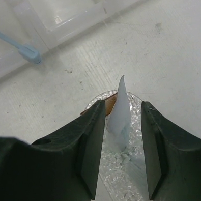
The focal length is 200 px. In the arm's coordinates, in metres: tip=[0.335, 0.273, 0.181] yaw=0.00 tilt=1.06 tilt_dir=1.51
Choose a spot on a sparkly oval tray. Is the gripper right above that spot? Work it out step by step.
Sparkly oval tray: at (123, 175)
Where the gripper would land: (110, 112)
Gap right in the picture ≈ 0.022 m
Gap up in the picture ≈ -0.097 m
Picture right, in the arm's axes = (cos(yaw), sin(yaw)) = (cos(0.00), sin(0.00)) = (1.000, 0.000)
Picture up, in the arm's axes = (-sin(yaw), cos(yaw)) = (0.000, 1.000)
Move = gap right * picture right + gap up * picture up = 0.022 * (1.000, 0.000) + (-0.097) * (0.000, 1.000) = (0.022, -0.097) m
Goal = tip + move = (0.335, 0.273) + (0.022, -0.097) = (0.357, 0.176) m
Distance to move = sqrt(0.022^2 + (-0.097)^2) = 0.099 m
Lined up (within 0.02 m)? 0.099 >= 0.02, so no
